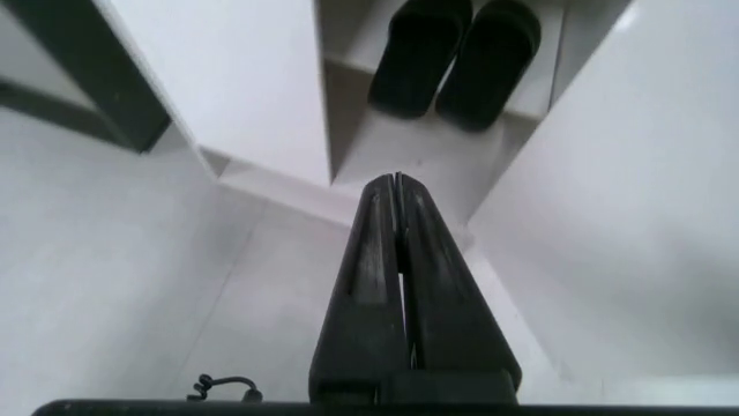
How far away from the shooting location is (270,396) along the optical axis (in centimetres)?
65.5

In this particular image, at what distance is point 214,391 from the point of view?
0.678 meters

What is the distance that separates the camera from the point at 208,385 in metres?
0.673
